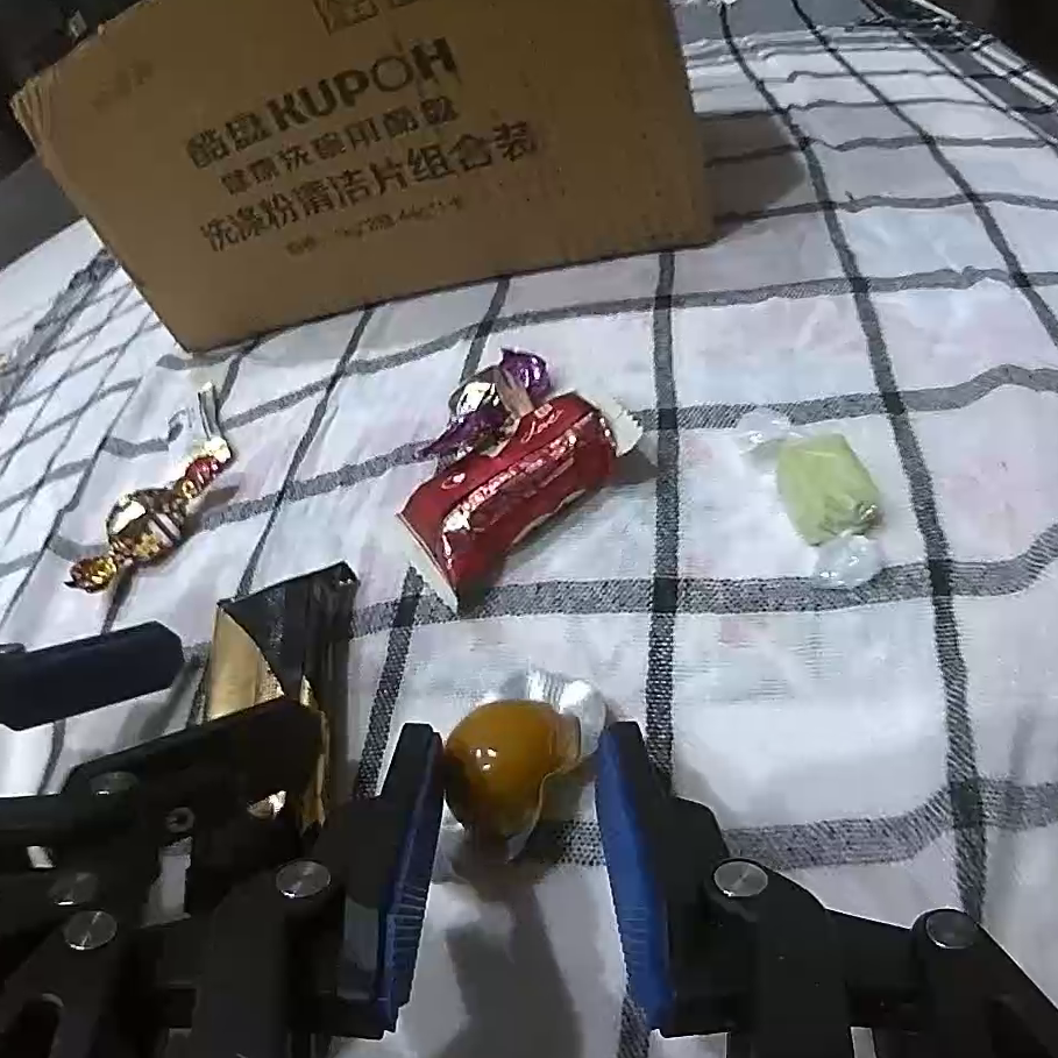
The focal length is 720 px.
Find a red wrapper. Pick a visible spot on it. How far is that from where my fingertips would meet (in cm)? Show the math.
Where the fingertips would meet: pixel (524, 748), depth ≈ 12.9 cm
Red wrapper: pixel (471, 512), depth ≈ 16.4 cm
Forward = object depth - fingertip depth = 16.4 - 12.9 = 3.5 cm
Right of the fingertips ≈ -1.2 cm
Down from the fingertips ≈ -4.5 cm
Straight-line distance = √(forward² + right² + down²) = √(3.5² + (-1.2)² + (-4.5)²) = 5.8 cm
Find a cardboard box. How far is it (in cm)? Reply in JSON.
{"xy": [426, 82], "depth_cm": 18.2}
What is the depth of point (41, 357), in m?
0.41
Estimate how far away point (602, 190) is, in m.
0.21
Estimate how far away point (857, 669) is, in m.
0.13
